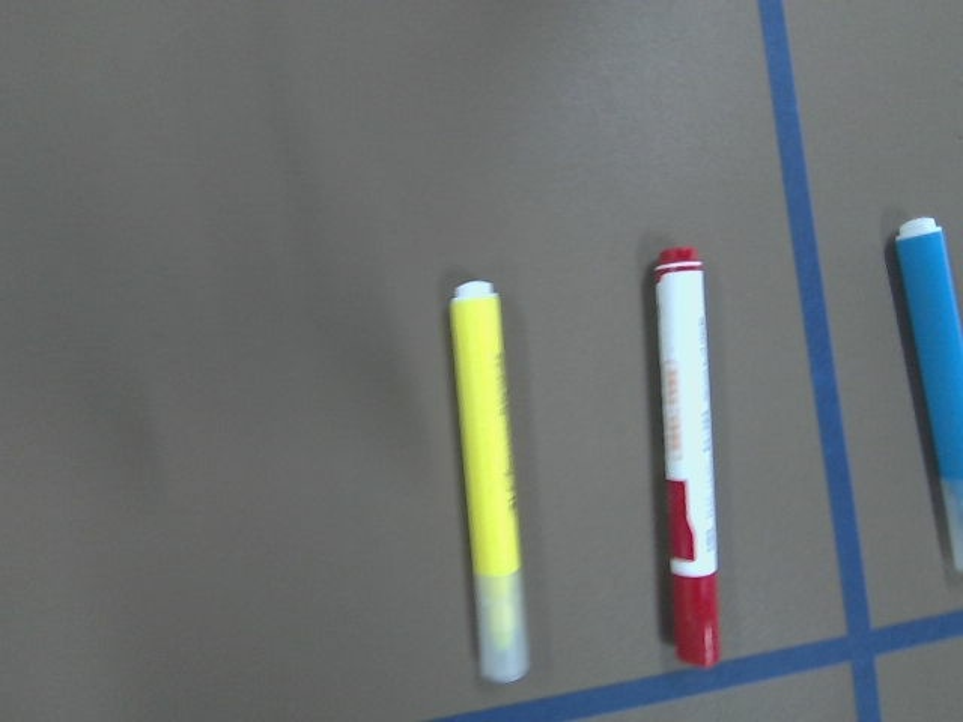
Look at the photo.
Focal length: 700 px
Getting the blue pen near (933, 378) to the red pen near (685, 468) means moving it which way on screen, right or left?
Left
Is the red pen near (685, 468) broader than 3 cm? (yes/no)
No
